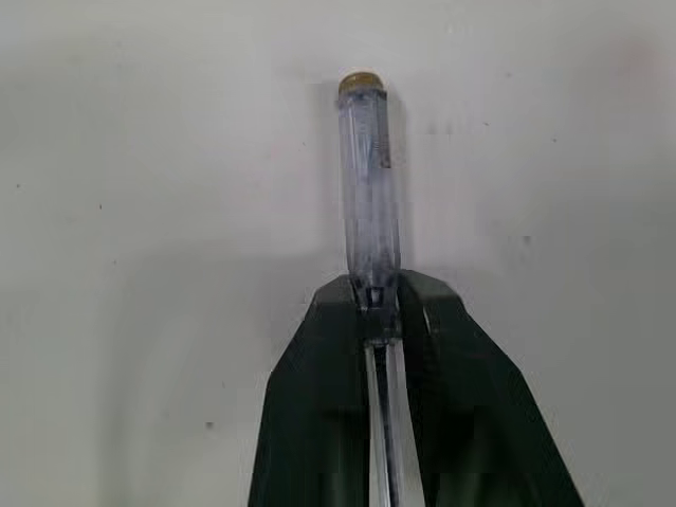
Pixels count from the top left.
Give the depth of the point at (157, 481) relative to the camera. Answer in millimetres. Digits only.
98
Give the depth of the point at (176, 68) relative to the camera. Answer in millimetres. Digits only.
106
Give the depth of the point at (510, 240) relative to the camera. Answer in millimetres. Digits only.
105
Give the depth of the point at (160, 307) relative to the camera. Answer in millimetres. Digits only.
101
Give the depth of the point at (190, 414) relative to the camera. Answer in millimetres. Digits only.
99
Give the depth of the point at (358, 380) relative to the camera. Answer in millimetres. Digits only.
64
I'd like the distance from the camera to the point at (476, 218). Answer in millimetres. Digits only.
105
